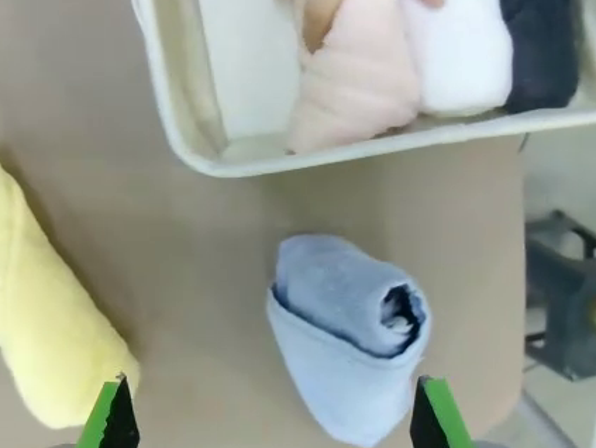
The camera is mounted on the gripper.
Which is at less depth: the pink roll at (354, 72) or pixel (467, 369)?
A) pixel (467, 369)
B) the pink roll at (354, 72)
B) the pink roll at (354, 72)
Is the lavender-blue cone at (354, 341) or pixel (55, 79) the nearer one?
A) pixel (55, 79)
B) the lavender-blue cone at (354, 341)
B) the lavender-blue cone at (354, 341)
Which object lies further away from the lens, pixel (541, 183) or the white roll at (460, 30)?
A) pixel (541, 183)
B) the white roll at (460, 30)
A) pixel (541, 183)
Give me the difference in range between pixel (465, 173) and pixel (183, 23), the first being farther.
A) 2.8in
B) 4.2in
A) 2.8in
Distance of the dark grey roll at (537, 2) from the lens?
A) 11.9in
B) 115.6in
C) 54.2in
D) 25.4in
A) 11.9in
